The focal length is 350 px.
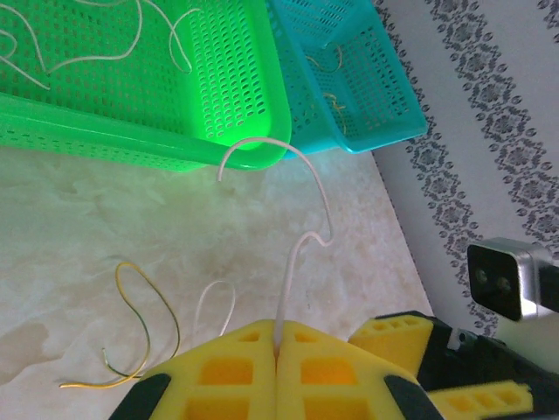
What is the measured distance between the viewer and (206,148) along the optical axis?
218 mm

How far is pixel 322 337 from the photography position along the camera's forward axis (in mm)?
80

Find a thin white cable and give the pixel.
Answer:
(323, 196)

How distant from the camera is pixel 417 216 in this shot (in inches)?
27.16

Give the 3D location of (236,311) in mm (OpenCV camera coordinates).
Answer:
(-34, 90, 313)

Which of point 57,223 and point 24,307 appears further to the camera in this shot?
point 57,223

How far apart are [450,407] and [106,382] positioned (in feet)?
0.662

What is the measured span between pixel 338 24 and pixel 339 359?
649 mm

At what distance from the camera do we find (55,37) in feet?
0.877

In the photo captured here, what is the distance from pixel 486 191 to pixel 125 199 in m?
0.600

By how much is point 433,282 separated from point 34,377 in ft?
2.191

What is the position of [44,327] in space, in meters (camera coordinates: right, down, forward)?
(-0.140, 0.070, 0.208)

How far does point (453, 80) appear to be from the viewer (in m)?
0.620

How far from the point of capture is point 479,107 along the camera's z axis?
1.963 feet

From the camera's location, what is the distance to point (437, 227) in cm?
66.7

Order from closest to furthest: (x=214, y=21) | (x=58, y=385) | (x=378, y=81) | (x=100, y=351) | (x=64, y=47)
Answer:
1. (x=58, y=385)
2. (x=100, y=351)
3. (x=64, y=47)
4. (x=214, y=21)
5. (x=378, y=81)

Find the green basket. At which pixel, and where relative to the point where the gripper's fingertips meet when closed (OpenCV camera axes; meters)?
[237,131], offset (-0.034, -0.108, 0.218)

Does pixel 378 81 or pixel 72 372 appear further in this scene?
pixel 378 81

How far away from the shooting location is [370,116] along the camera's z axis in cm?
63.6
